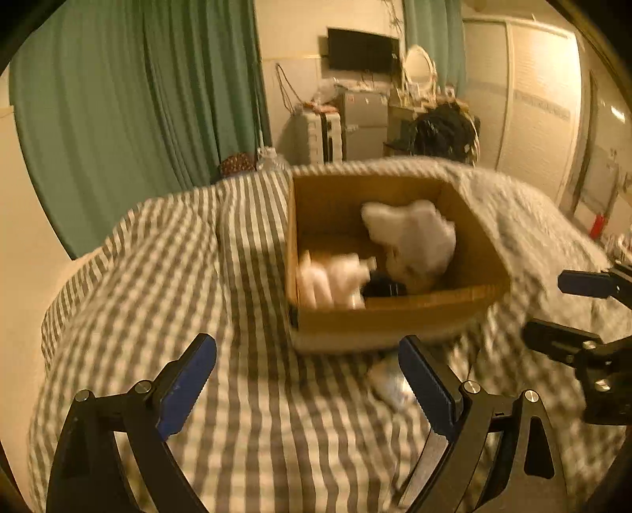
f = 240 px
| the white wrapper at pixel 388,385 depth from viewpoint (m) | 0.204 |
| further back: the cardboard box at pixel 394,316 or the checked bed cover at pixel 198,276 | checked bed cover |
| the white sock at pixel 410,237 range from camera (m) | 0.269 |
